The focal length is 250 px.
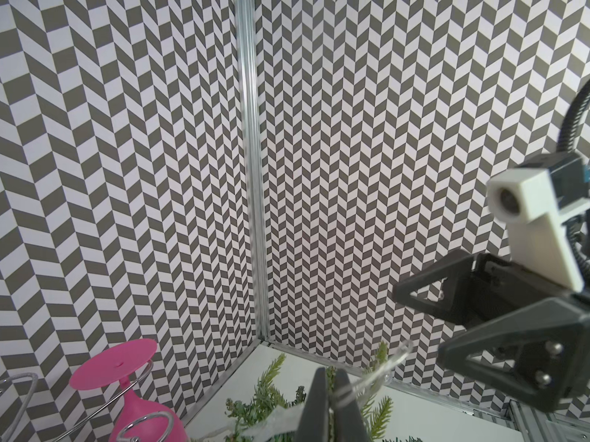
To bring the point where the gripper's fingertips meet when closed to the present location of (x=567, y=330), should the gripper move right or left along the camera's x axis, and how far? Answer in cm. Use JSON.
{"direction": "right", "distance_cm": 14.8}

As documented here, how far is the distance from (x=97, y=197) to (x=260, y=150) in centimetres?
38.0

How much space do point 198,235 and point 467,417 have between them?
2.381ft

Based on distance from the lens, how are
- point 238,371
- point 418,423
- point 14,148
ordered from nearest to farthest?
1. point 14,148
2. point 418,423
3. point 238,371

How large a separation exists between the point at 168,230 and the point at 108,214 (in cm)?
10.8

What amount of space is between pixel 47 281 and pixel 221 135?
1.279 feet

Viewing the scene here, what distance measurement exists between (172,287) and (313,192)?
1.247 ft

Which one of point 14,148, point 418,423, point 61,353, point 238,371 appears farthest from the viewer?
point 238,371

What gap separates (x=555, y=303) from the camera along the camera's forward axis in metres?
0.137

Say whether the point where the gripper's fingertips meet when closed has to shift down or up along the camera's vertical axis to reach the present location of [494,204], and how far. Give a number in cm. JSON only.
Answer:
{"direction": "up", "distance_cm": 6.3}

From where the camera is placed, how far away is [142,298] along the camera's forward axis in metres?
0.471

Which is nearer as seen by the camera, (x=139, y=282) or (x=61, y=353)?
(x=61, y=353)

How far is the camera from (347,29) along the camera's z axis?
0.517 m

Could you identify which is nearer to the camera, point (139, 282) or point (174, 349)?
point (139, 282)

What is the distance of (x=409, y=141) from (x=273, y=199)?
0.365 meters

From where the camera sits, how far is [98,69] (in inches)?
14.17

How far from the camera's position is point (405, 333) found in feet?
2.090

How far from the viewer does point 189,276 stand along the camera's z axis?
1.835 ft

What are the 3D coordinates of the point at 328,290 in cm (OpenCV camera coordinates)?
(9.6, 18.5, 70.0)

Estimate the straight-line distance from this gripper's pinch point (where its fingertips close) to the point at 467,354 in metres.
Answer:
0.117

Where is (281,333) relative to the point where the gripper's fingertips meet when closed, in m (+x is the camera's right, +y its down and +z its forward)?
(-0.047, 0.294, 0.717)

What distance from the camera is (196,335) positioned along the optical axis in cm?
60.5

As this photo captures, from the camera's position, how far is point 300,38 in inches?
22.07

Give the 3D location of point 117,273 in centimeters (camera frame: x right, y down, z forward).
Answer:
(-29.1, 8.2, 42.5)

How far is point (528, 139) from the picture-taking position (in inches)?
17.36

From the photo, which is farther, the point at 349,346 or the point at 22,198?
the point at 349,346

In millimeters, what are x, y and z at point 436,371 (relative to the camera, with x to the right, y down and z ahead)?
(367, 364, 614)
